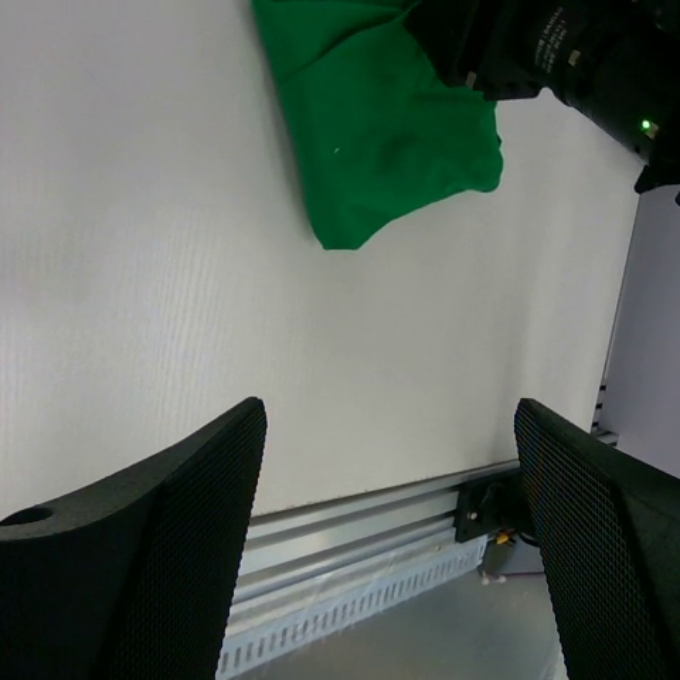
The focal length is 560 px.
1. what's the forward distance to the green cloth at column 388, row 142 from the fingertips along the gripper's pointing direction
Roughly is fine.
Approx. 28 cm.
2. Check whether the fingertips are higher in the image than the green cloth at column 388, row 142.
No.
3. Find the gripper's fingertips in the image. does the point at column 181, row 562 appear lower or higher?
Lower.
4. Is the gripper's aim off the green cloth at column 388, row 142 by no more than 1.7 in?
no
